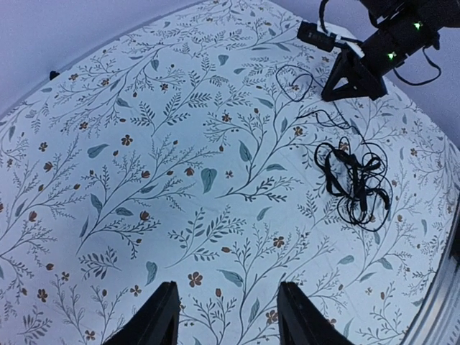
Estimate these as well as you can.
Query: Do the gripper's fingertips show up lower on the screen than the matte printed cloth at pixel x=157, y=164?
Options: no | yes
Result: yes
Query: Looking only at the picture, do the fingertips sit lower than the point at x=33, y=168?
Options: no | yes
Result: yes
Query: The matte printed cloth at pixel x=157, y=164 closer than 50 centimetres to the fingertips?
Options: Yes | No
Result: Yes
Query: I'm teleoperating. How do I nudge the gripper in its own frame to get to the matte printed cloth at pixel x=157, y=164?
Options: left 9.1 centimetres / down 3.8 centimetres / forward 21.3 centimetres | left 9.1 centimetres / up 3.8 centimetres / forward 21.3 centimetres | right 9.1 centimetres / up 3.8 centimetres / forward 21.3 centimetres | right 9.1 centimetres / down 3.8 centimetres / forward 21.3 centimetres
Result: left 9.1 centimetres / down 3.8 centimetres / forward 21.3 centimetres
